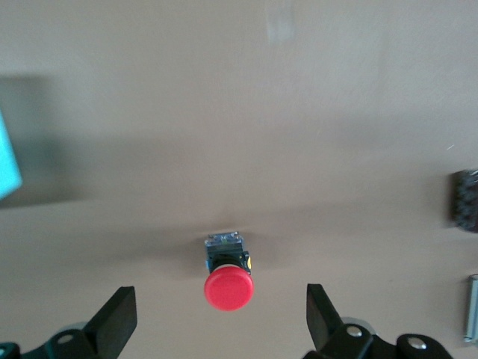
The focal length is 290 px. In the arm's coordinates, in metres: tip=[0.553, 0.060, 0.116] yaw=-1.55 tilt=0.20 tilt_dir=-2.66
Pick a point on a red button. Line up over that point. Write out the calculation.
Red button: at (229, 284)
Spot straight below the gripper: (219, 212)
Error right in the picture ≈ 0.005 m
Error up in the picture ≈ -0.031 m
Picture right, in the arm's axes = (cos(yaw), sin(yaw)) = (cos(-1.55), sin(-1.55)) = (0.021, -1.000)
Picture up, in the arm's axes = (-sin(yaw), cos(yaw)) = (1.000, 0.021)
Move = error right × picture right + error up × picture up = 0.005 × (0.021, -1.000) + (-0.031) × (1.000, 0.021) = (-0.031, -0.006) m
Goal = tip + move = (0.553, 0.060) + (-0.031, -0.006) = (0.522, 0.054) m
Distance to move = √((-0.031)² + (-0.006)²) = 0.032 m
Lined up before the move (within 0.02 m)? 0.032 ≥ 0.02, so no
